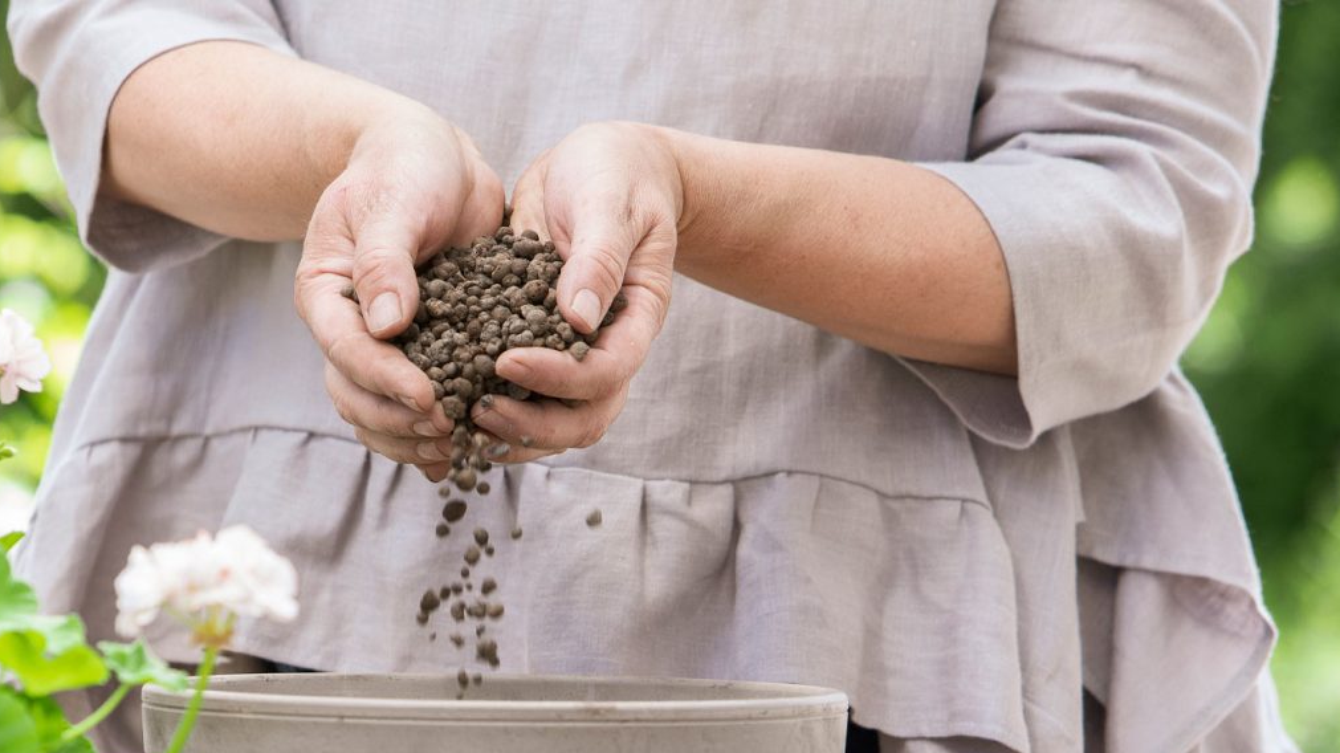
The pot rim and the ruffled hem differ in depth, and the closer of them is the pot rim.
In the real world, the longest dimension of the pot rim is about 0.9 feet.
